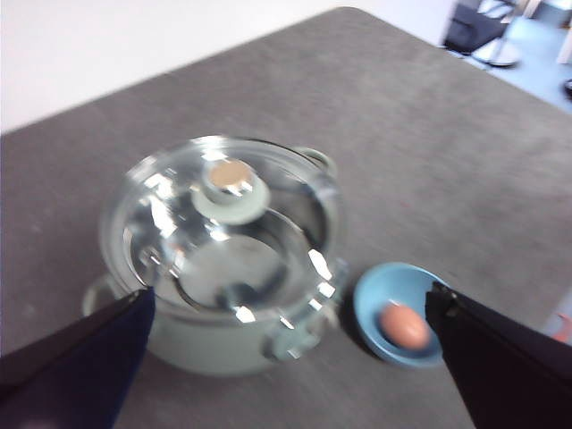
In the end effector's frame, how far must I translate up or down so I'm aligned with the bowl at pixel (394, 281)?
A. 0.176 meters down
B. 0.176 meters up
A.
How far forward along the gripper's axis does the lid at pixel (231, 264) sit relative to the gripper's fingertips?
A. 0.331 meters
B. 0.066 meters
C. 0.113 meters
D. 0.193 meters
A.
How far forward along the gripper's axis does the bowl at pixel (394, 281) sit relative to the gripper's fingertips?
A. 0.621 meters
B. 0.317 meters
B.
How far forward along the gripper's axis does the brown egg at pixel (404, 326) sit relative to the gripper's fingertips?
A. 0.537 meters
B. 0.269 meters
B.
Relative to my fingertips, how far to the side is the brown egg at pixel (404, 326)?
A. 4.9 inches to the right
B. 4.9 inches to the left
A.
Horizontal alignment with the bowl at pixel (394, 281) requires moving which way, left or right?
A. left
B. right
B.
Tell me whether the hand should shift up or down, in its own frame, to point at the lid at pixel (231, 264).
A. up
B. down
B.
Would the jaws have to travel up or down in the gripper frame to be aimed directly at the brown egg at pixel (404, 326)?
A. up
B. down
B.
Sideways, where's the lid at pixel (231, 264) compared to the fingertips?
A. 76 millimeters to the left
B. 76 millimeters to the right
A.
